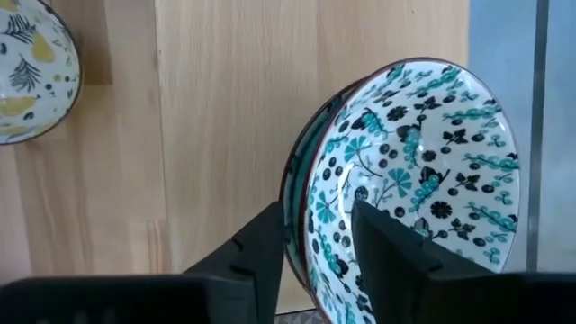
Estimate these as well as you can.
Question: Pick the teal-patterned bowl near column 417, row 156 as your reference: is the mini bowl near column 40, row 70 to the left or to the right in the frame?
Answer: Left.

Question: Where is the teal-patterned bowl near column 417, row 156 vertically in the frame compared to the mini bowl near column 40, row 70, up or down?
Answer: Down.

Question: From the camera's point of view, does the mini bowl near column 40, row 70 need to move closer or farther to get to the teal-patterned bowl near column 417, row 156?
Answer: Closer.

